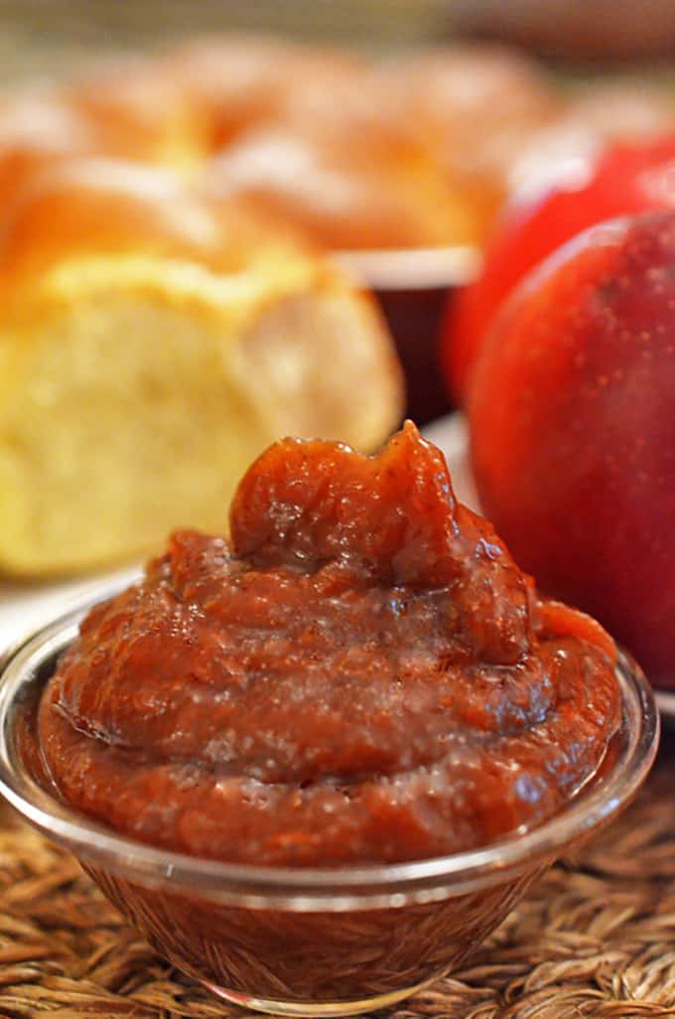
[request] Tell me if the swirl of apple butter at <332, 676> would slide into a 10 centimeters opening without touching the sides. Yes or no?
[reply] Yes.
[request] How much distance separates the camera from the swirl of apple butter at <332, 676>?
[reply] 213 millimeters.
